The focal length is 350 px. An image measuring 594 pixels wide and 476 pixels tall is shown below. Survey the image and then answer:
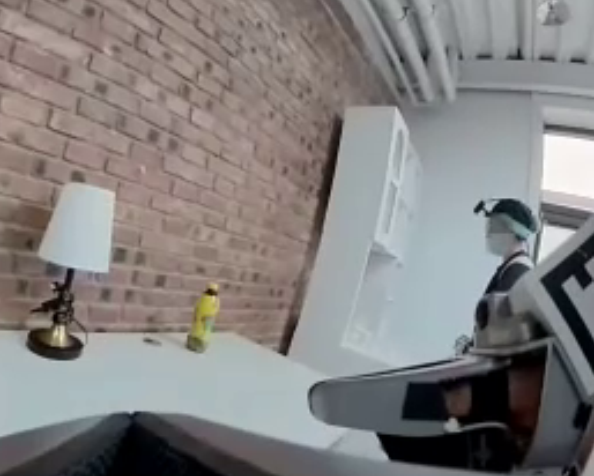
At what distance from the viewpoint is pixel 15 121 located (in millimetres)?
544

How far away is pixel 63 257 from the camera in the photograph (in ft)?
1.82

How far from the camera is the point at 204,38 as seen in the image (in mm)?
1024

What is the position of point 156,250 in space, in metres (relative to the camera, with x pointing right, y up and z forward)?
(-0.412, -0.038, 0.984)

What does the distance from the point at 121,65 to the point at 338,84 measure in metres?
1.45

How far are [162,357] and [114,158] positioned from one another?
0.55 meters

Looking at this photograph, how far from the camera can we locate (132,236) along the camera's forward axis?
89.5 cm

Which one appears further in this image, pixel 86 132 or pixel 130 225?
pixel 130 225

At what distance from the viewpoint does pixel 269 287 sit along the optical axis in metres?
1.65

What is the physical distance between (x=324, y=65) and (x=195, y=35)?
3.163 feet

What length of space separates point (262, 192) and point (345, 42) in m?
1.21

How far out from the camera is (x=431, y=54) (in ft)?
8.54

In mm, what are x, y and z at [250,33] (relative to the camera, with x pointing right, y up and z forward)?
(-120, 766, 1233)

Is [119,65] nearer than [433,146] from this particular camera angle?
Yes

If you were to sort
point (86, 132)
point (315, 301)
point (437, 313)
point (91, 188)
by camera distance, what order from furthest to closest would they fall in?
point (437, 313)
point (315, 301)
point (86, 132)
point (91, 188)

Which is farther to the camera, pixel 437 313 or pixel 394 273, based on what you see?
pixel 437 313

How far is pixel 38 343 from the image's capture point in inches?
22.16

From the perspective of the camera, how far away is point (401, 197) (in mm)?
2237

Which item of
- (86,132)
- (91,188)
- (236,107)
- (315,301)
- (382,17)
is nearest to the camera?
(91,188)

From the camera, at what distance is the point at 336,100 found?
1.97 meters

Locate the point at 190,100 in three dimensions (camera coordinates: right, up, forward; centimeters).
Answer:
(-30.0, 43.1, 100.9)

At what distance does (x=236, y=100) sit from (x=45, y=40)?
0.71m

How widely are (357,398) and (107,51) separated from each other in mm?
909
